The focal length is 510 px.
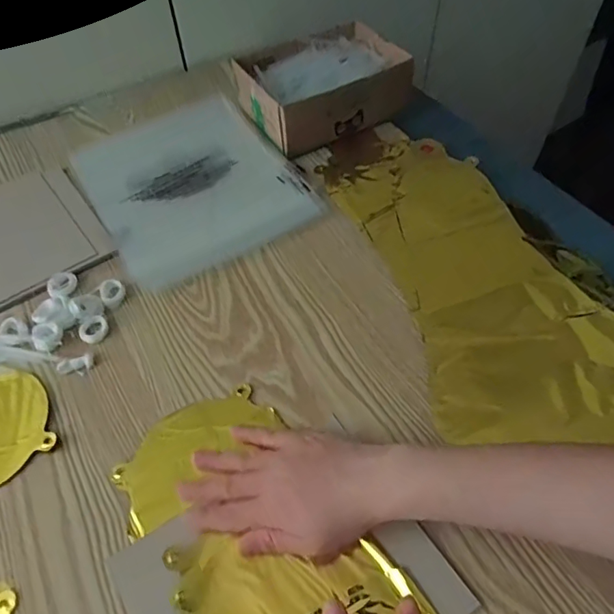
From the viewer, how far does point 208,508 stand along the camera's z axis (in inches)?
14.25

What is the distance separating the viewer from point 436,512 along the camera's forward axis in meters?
0.329

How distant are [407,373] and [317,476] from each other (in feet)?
0.427

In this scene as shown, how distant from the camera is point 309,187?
22.10 inches

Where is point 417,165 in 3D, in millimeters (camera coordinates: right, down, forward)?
(131, -167, 602)

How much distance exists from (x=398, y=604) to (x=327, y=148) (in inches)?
18.87

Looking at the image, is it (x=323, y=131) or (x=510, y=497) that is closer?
(x=510, y=497)

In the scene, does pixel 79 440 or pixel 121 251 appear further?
pixel 121 251

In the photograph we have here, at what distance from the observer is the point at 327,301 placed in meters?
0.485

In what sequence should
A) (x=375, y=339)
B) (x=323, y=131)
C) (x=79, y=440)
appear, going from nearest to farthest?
1. (x=79, y=440)
2. (x=375, y=339)
3. (x=323, y=131)

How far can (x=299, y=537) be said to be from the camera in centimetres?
33.9

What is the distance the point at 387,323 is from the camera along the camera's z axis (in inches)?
18.38

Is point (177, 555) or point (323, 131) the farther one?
point (323, 131)

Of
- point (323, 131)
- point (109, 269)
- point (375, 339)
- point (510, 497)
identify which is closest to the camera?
point (510, 497)

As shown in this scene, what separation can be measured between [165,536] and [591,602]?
0.951 feet

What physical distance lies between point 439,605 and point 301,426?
0.509 ft

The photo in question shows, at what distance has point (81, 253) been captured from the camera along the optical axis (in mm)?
527

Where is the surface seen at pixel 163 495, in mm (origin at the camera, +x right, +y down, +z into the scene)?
(-105, 138, 373)

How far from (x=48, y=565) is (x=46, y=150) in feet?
1.600

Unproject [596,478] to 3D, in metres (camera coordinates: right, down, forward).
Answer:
(0.176, 0.105, 0.309)

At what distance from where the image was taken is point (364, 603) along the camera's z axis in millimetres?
337

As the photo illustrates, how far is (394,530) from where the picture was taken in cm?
35.8

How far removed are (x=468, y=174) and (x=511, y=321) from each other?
0.206m
